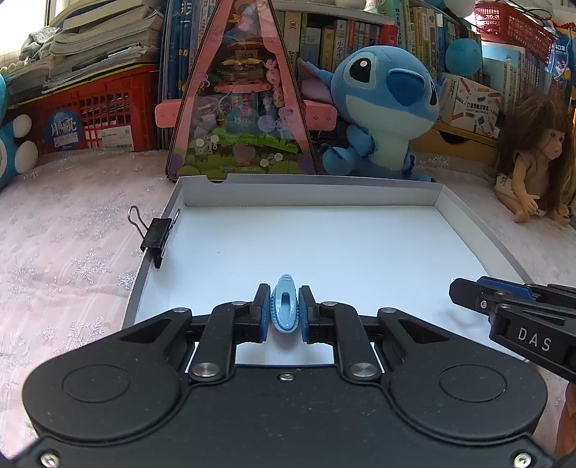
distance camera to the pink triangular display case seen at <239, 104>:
280 millimeters
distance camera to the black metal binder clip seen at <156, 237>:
169 millimeters
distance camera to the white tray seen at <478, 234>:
230 millimeters
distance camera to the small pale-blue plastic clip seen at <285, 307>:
153 millimeters
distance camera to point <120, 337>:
70 millimeters
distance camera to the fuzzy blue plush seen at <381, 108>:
271 millimeters
